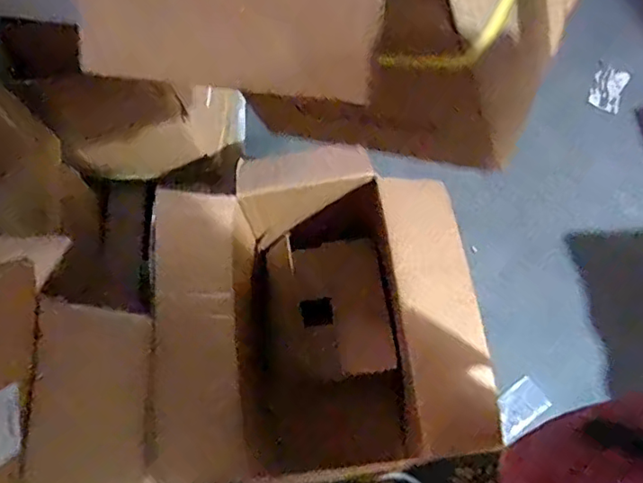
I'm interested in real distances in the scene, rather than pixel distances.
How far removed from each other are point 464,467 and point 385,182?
54.0cm

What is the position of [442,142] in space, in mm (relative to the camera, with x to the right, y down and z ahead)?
(118, -96, 551)

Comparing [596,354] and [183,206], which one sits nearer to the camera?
[183,206]

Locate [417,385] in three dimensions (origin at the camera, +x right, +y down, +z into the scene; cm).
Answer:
(17.4, 26.0, 102.5)

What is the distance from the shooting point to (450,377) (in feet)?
3.28

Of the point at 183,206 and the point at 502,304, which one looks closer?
the point at 183,206

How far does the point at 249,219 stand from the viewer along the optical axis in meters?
1.21

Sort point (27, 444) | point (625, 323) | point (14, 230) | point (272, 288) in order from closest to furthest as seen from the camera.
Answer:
1. point (27, 444)
2. point (14, 230)
3. point (272, 288)
4. point (625, 323)

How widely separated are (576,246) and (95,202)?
1.19 meters

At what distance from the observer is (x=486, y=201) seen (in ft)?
5.06

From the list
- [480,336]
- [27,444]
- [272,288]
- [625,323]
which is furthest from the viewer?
[625,323]

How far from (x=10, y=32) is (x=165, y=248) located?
490 mm

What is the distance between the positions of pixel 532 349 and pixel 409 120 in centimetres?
114.8

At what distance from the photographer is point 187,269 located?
1.00 metres

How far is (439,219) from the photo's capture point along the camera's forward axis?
3.618 feet

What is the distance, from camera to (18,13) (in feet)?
3.38

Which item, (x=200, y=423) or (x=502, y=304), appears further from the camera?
(x=502, y=304)

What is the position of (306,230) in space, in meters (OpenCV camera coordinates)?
(-0.032, -0.023, 1.211)

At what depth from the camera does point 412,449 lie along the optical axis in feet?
3.36

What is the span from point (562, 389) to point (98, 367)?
121.6 centimetres

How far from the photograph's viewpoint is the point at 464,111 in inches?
19.87

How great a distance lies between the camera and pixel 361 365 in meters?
1.26

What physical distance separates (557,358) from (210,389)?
950 mm
